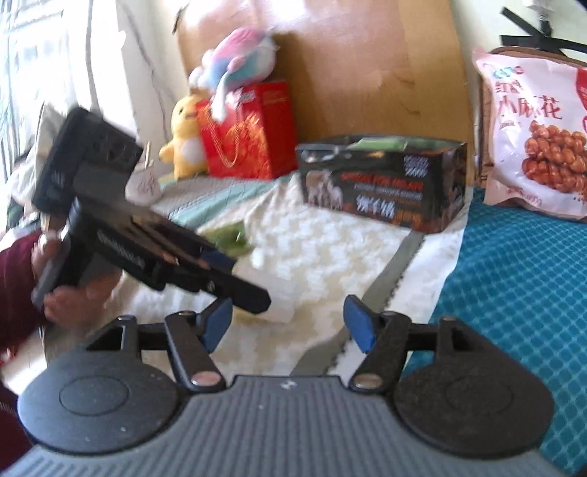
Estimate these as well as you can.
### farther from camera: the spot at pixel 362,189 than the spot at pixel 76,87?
no

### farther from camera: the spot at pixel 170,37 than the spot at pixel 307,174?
yes

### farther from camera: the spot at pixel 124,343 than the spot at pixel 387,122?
no

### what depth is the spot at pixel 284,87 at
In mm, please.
505 mm

